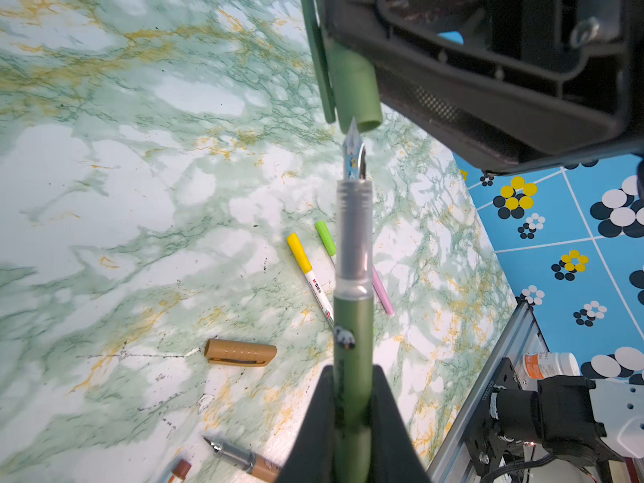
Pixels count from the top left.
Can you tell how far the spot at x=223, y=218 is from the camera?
0.269 m.

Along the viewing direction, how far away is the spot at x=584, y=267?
0.526 m, roughly.

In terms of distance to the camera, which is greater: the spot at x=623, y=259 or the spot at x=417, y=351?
Farther: the spot at x=623, y=259

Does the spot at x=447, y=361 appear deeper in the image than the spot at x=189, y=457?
Yes.

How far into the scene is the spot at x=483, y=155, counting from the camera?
The depth is 0.093 m.

